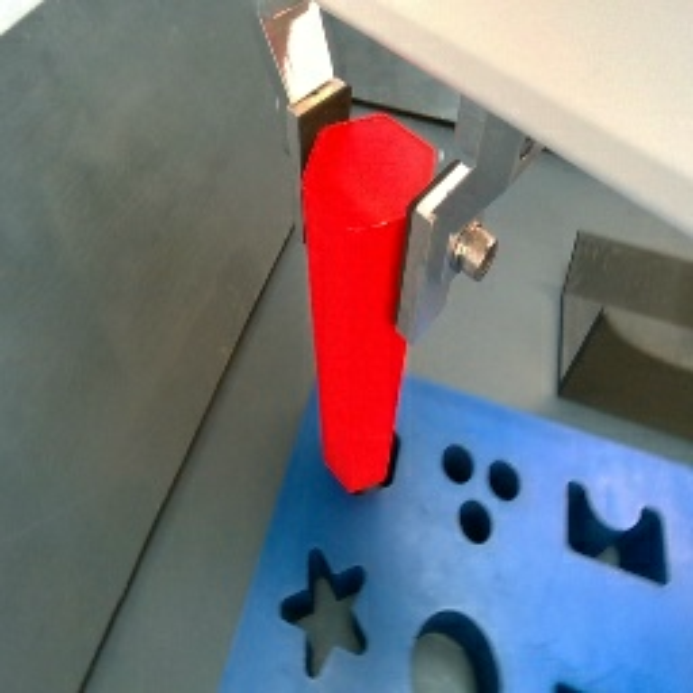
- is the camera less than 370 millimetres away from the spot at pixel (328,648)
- yes
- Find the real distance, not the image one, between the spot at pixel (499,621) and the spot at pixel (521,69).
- Close to 205 millimetres.
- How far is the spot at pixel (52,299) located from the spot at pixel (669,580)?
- approx 366 millimetres
